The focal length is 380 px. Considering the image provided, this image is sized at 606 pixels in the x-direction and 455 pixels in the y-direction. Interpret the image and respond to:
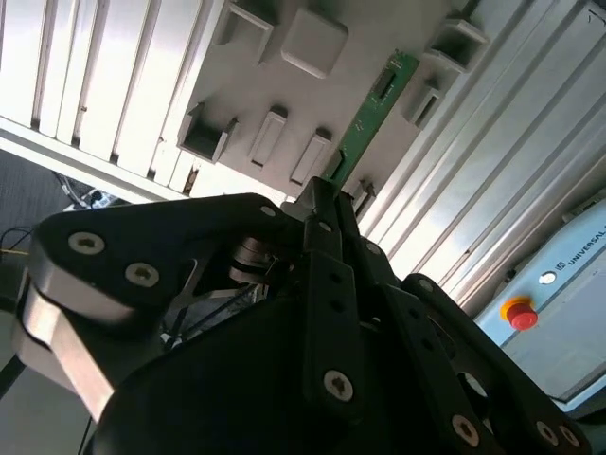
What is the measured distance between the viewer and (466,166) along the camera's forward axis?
380 mm

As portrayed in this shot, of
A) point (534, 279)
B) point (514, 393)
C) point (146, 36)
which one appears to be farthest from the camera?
point (534, 279)

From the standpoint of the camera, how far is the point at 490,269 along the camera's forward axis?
17.57 inches

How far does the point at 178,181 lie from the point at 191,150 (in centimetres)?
7.6

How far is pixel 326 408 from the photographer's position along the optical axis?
0.061 m

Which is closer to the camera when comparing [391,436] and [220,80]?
[391,436]

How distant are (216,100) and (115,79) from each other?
0.316 feet

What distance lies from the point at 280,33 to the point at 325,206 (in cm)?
23.5

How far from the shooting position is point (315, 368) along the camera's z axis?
0.220ft

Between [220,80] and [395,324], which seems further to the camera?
[220,80]

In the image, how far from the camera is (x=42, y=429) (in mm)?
1467

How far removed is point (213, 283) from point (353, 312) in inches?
1.73

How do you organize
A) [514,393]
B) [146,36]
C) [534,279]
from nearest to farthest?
[514,393], [146,36], [534,279]

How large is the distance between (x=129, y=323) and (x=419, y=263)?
41.3cm

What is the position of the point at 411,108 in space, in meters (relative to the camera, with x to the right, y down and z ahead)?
(0.099, -0.105, 0.338)

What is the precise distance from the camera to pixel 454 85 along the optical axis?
0.342 m

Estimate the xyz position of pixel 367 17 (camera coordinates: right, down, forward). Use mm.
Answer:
(55, -173, 311)

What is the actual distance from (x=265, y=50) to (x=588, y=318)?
1.542 feet

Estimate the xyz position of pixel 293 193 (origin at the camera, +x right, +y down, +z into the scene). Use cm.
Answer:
(-0.9, -3.2, 39.3)

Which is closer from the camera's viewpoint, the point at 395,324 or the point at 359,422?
the point at 359,422

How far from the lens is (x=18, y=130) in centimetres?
37.1

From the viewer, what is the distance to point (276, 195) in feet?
1.320

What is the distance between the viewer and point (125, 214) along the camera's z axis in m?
0.087
